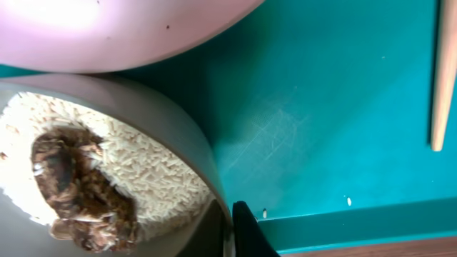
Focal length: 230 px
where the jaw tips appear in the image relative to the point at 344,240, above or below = Above.
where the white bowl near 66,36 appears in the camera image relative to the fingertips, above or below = Above.
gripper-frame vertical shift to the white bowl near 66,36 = Up 7 cm.
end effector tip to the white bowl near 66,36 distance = 9 cm.
